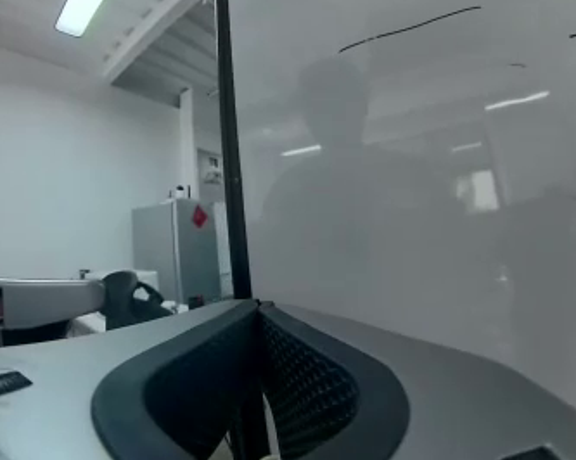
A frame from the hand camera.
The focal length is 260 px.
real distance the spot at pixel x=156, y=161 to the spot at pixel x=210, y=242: 1.133 metres
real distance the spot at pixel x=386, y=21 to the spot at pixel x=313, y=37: 0.071 metres
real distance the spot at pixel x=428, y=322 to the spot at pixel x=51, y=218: 2.532 metres
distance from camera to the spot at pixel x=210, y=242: 2.397 metres
